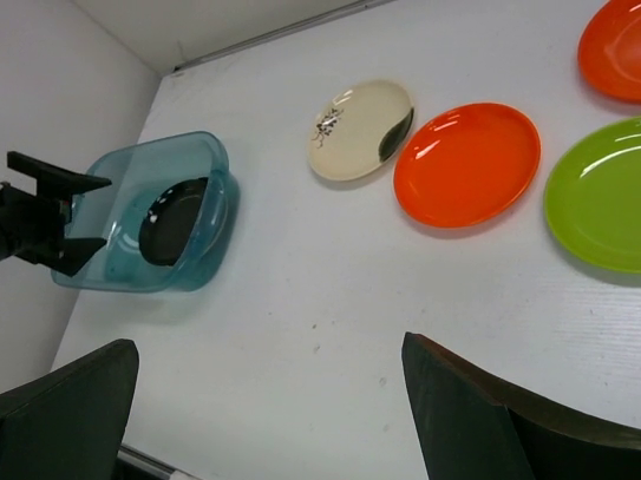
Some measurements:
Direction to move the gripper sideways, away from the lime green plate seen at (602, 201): left.
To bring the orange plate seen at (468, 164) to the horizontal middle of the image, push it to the left.
